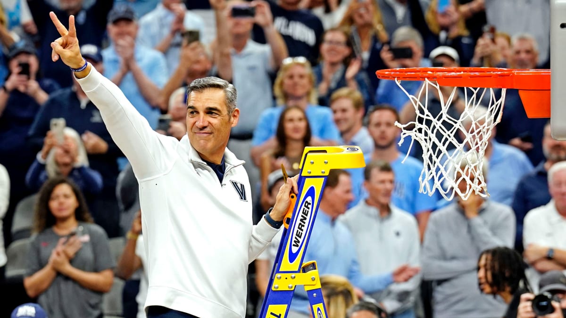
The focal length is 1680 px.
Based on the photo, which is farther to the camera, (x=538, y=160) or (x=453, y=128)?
(x=538, y=160)

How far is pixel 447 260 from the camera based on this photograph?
17.9 meters

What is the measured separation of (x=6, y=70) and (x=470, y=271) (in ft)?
19.6

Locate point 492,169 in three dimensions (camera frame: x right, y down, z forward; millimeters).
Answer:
(2350, 122, 18828)

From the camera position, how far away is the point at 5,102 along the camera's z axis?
1898 centimetres

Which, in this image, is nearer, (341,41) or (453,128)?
(453,128)

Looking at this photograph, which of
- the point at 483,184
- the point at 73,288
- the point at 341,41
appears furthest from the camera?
the point at 341,41

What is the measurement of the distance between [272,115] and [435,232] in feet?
7.75

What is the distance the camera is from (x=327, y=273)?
680 inches

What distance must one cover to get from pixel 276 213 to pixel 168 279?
100cm

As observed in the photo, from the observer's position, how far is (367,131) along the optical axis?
63.0 ft

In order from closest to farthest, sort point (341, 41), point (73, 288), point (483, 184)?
point (483, 184) < point (73, 288) < point (341, 41)

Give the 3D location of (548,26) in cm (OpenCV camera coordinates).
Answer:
(333, -167, 2102)

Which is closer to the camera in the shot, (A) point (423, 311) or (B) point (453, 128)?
(B) point (453, 128)

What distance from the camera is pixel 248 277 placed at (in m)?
17.5

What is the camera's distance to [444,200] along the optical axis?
19031 mm

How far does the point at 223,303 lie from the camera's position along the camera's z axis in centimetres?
895

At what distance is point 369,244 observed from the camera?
1784cm

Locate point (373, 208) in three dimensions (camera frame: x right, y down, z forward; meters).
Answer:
(0.97, 0.54, 18.06)

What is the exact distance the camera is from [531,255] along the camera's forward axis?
57.3 ft

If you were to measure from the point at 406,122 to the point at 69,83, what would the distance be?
13.3 ft

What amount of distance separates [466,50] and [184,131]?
15.1ft

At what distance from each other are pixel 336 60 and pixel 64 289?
4978mm
